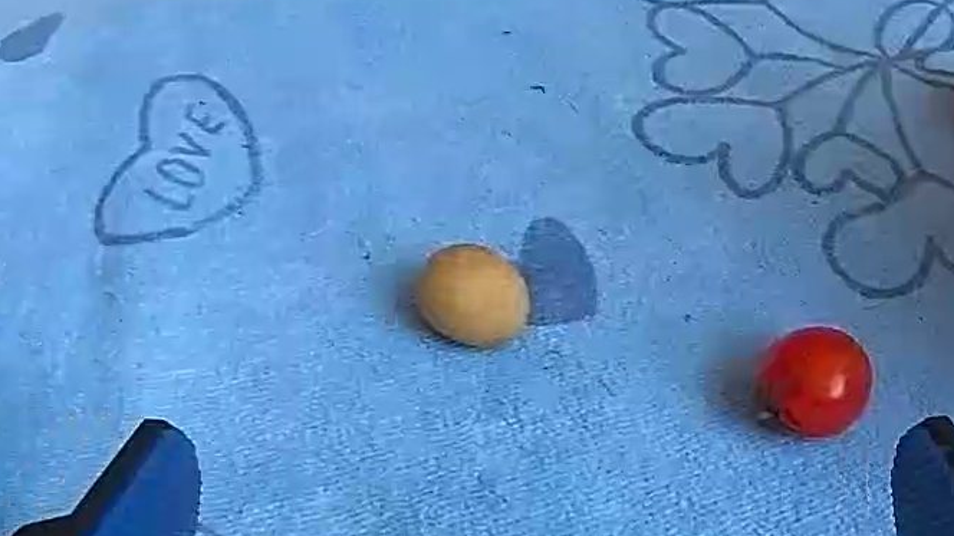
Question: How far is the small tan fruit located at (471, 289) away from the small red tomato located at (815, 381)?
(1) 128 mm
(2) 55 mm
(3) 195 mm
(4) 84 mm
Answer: (4)

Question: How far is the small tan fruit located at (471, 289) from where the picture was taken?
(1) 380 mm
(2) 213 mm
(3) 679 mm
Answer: (2)

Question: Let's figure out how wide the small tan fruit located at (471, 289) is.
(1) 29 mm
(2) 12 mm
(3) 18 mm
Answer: (1)

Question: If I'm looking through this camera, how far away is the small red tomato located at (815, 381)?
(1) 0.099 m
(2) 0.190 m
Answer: (2)

